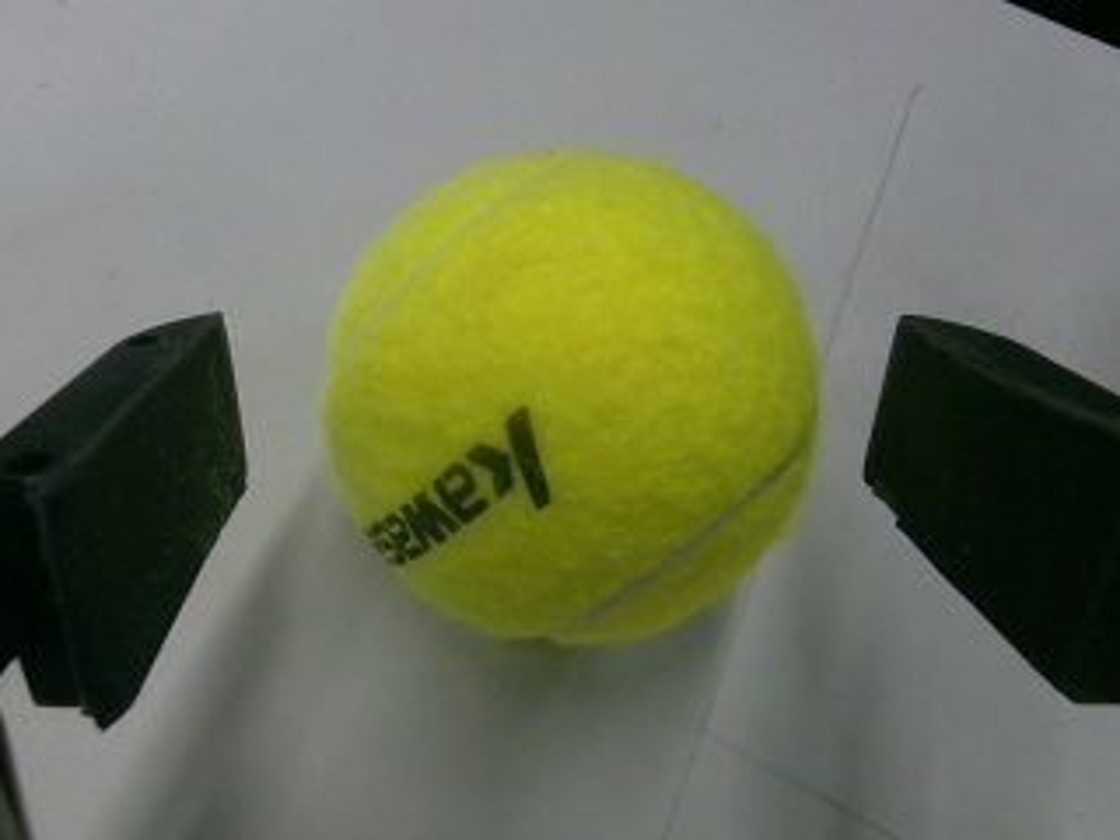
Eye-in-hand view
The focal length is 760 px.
Q1. What is the depth value of the ball near (572, 397)? No need to be exact.
A1. It's about 76 millimetres away.

Q2. Is the ball near (572, 397) small enough across to fit a 100 millimetres opening? True or false?
A2. True

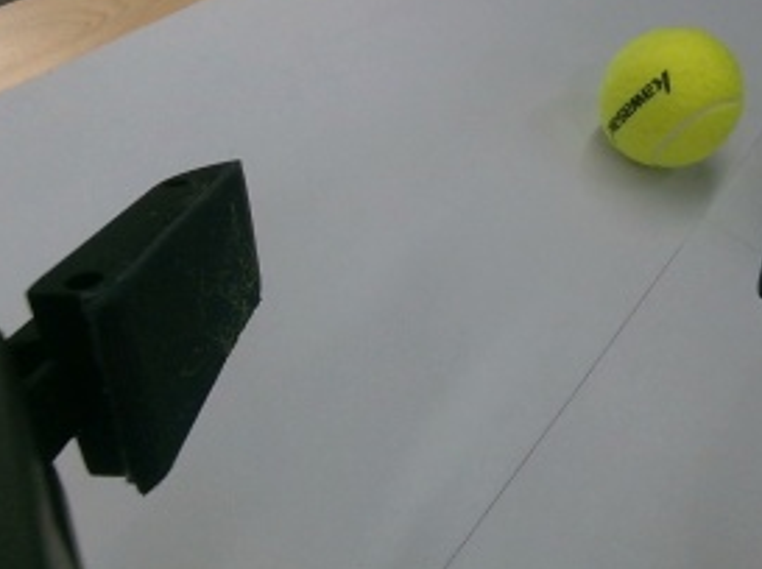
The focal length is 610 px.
Q3. What is the depth value of the tennis ball near (674, 93)? No need to be exact.
A3. It's about 264 millimetres away.

Q4. Is the tennis ball near (674, 93) small enough across to fit a 30 millimetres opening? True or false?
A4. False

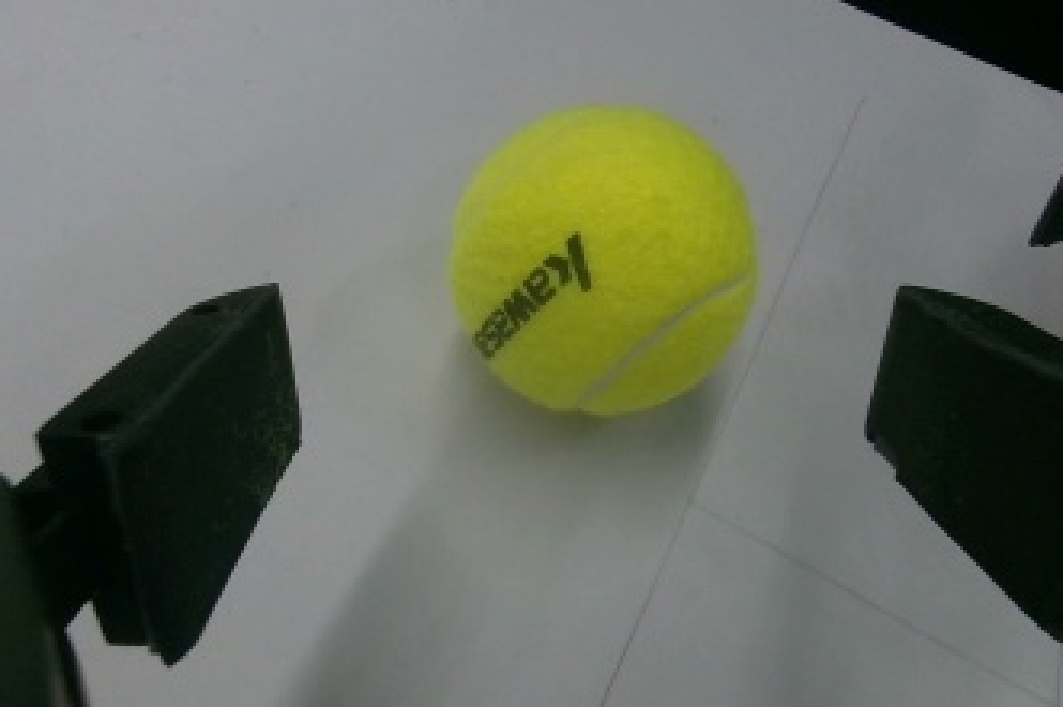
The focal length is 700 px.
Q5. What is the depth value of the loose tennis ball near (605, 258)? No need to be exact.
A5. It's about 124 millimetres away.

Q6. Is the loose tennis ball near (605, 258) small enough across to fit a 30 millimetres opening? True or false?
A6. False

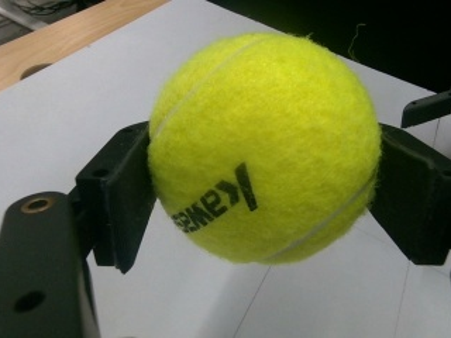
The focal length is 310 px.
Q7. What is the depth value of the tennis ball near (264, 145)? No need to be exact.
A7. It's about 75 millimetres away.

